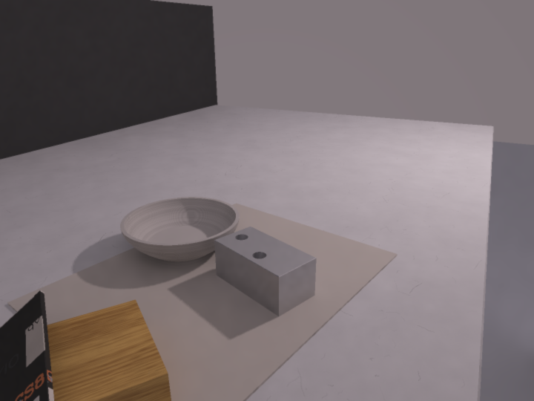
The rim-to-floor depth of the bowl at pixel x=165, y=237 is 3.3 centimetres.
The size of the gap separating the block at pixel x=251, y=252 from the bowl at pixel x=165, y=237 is 1.3 centimetres.
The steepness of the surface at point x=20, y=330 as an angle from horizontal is 36 deg.
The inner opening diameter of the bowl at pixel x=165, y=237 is 14.1 centimetres.
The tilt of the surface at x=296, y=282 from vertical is 0 deg.
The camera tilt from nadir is 68 deg.
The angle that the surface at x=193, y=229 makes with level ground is 0 deg.
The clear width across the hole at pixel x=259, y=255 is 1.5 centimetres.
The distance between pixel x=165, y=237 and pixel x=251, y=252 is 17.0 centimetres.
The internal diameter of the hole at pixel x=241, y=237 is 1.5 centimetres.
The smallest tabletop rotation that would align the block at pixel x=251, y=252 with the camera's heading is 42 deg.
